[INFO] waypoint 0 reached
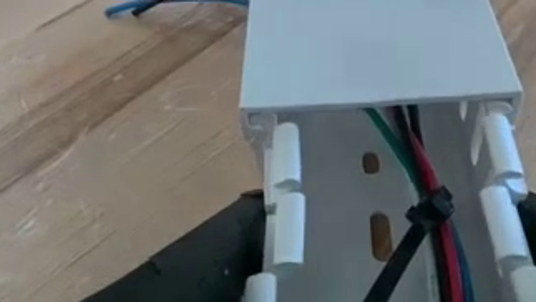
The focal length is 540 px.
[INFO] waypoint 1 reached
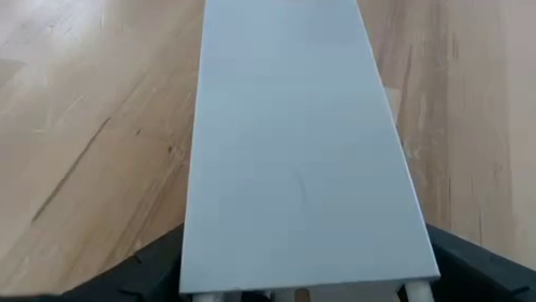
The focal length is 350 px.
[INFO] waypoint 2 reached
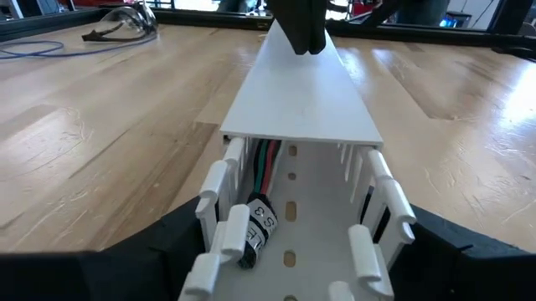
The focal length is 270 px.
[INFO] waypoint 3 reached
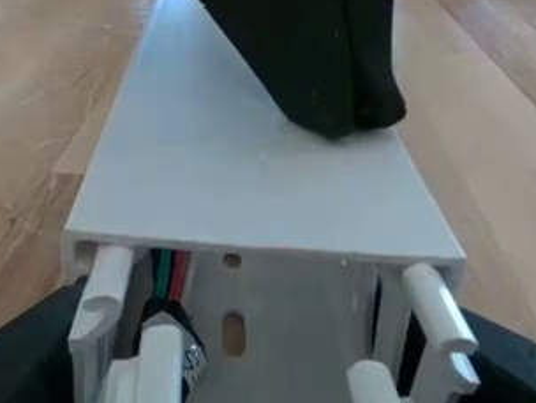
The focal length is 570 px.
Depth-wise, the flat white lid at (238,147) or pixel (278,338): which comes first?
flat white lid at (238,147)
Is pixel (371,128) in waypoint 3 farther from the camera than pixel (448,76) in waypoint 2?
No
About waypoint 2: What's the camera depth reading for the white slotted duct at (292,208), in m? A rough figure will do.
0.13
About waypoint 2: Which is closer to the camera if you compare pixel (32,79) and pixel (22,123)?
pixel (22,123)
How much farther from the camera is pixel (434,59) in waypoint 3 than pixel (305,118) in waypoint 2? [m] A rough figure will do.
0.19
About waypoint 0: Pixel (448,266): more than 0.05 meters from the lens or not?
Yes
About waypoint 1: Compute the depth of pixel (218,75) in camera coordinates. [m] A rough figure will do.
0.10
